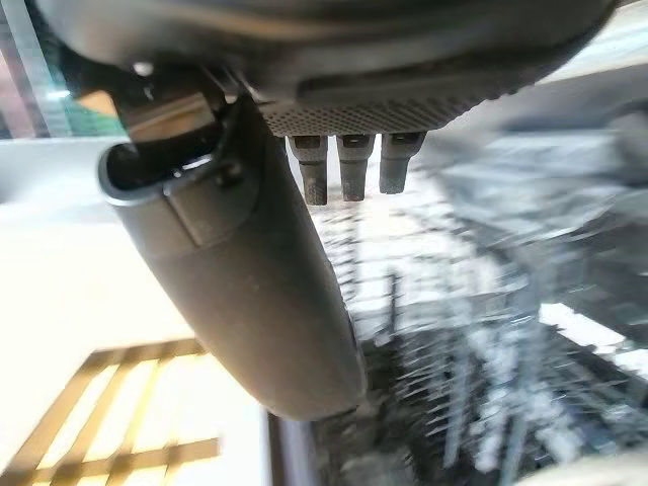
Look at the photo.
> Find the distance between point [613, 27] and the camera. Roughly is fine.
191 millimeters
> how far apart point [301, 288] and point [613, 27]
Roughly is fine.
276 millimeters
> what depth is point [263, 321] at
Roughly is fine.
66 millimeters
